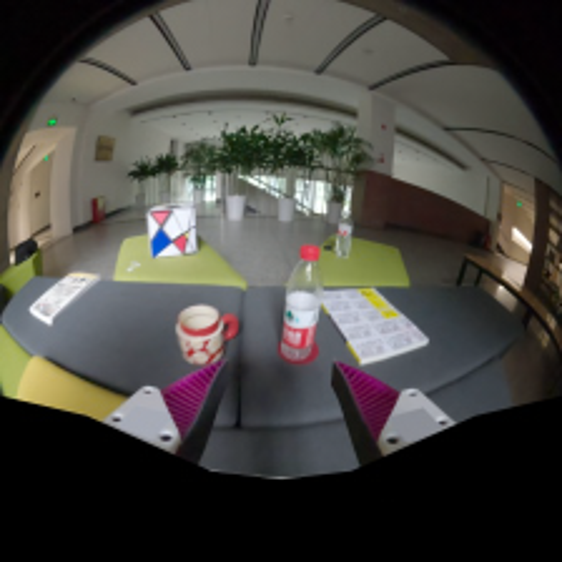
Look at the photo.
A gripper closing on the bottle located at <302, 299> needs an opening of about 6 cm.
The bottle located at <302, 299> appears at a camera distance of 37 cm.
The nearer to the camera, of the small cup located at <201, 334> and the box located at <171, 232>, is the small cup.
